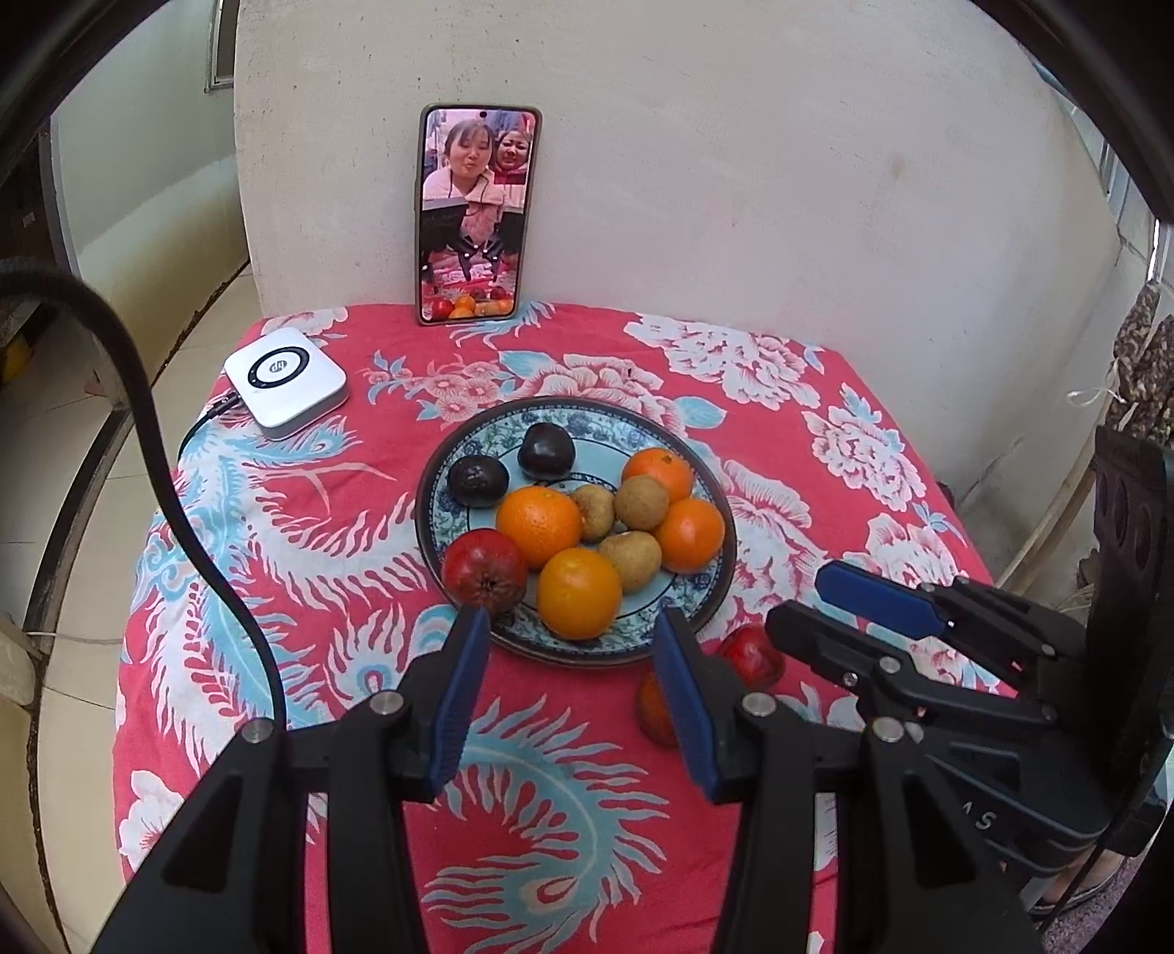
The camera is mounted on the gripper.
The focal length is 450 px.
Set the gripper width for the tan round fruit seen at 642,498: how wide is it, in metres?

0.023 metres

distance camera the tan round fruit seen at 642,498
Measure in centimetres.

18.2 centimetres

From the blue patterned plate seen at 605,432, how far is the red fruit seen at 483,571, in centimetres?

12.7 centimetres

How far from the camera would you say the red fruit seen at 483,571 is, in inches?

5.8 inches

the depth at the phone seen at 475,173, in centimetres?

22.4 centimetres

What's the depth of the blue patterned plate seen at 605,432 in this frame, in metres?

0.247 metres

